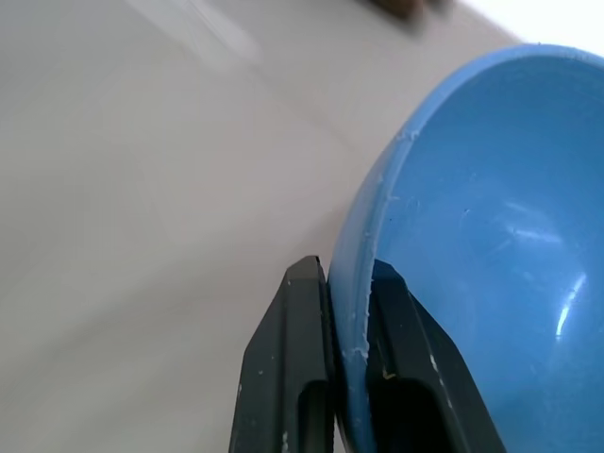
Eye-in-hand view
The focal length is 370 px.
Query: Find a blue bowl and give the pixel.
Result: (491,245)
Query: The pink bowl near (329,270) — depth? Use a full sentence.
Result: The camera can't see the pink bowl from here.
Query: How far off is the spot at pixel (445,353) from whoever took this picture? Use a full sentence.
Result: The spot at pixel (445,353) appears at a camera distance of 6.1 centimetres.
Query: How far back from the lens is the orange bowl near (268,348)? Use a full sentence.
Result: There isn't an orange bowl in this view.
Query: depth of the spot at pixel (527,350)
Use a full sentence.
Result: The distance from the camera to the spot at pixel (527,350) is 14.1 centimetres.
